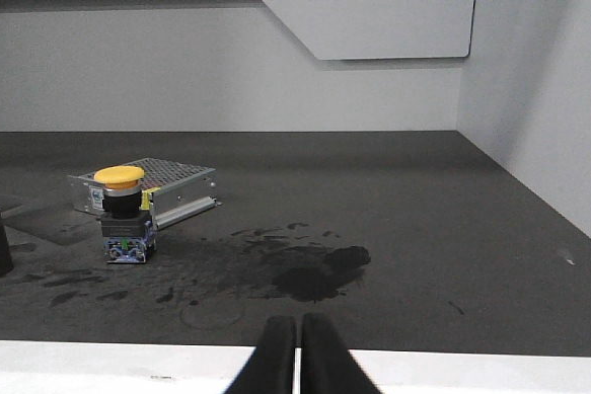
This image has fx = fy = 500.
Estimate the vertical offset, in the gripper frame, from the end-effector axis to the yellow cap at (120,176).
3.5 centimetres down

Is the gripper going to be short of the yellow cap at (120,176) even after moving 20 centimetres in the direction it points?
yes

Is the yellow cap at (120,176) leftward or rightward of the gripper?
left

